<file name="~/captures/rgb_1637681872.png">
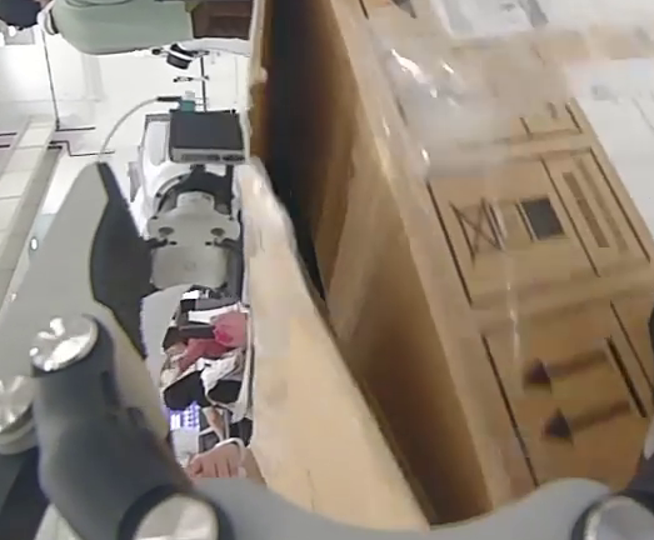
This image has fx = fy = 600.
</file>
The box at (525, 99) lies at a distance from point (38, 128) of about 285.5 inches.
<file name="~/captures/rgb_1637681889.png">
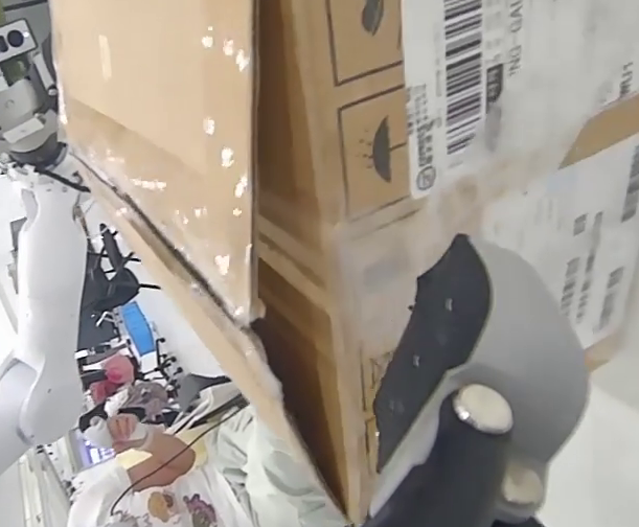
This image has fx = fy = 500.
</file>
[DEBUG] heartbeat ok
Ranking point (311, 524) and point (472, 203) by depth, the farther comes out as point (311, 524).
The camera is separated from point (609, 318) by 10.0 inches.
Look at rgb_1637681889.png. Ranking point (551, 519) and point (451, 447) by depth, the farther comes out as point (551, 519).
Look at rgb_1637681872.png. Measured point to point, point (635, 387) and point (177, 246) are 15.4 inches apart.
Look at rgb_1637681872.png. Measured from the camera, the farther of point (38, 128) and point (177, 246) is point (38, 128).
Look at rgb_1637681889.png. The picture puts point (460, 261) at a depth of 4.1 inches.
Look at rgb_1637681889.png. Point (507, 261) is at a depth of 4.0 inches.
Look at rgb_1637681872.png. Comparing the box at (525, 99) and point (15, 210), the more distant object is point (15, 210).
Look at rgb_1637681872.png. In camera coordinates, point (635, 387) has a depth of 4.9 inches.
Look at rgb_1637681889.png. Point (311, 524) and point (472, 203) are 35.3 inches apart.
